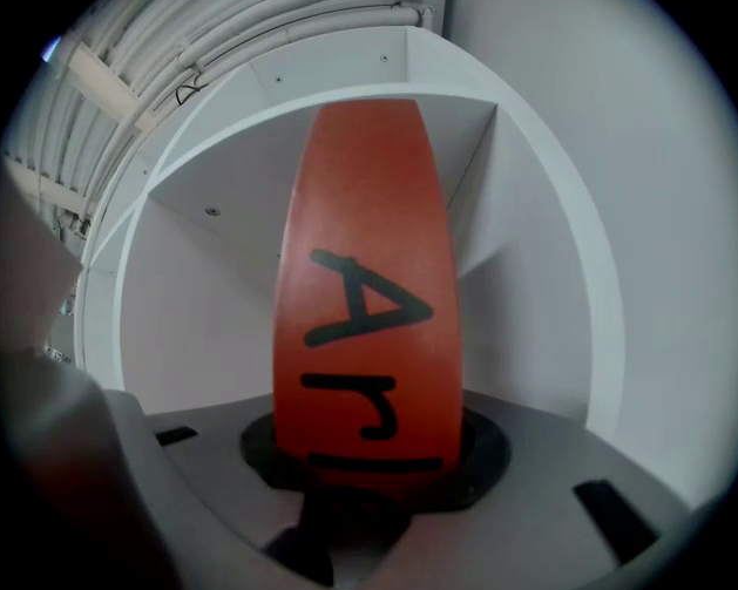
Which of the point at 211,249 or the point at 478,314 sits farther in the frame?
the point at 211,249

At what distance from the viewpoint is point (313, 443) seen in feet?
0.215

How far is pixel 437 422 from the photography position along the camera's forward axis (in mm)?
66

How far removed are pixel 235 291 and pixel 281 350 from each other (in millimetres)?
179

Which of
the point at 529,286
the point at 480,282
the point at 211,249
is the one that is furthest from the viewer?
the point at 211,249

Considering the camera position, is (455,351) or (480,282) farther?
(480,282)

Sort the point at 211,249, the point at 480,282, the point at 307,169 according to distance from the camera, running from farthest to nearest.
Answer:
the point at 211,249 > the point at 480,282 > the point at 307,169

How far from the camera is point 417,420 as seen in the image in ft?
0.218

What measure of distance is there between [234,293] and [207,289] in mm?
39

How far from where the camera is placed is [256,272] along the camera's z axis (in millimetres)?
231

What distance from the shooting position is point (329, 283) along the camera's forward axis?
0.075 meters

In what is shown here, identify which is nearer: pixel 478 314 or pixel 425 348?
pixel 425 348

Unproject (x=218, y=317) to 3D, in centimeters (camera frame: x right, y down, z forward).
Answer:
(-16.8, 2.5, 16.5)

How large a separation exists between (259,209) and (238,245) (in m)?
0.087

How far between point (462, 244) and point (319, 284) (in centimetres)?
12.0

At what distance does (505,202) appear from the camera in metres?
0.072

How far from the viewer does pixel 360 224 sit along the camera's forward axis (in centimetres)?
7.9

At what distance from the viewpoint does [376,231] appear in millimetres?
79

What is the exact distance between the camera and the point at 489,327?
103 millimetres

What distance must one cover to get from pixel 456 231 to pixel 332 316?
131 millimetres

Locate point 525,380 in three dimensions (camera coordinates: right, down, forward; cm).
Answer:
(7.7, 4.3, 6.6)

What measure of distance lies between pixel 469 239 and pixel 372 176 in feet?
0.280

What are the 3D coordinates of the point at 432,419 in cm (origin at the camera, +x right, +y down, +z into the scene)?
(2.8, 5.5, 6.6)
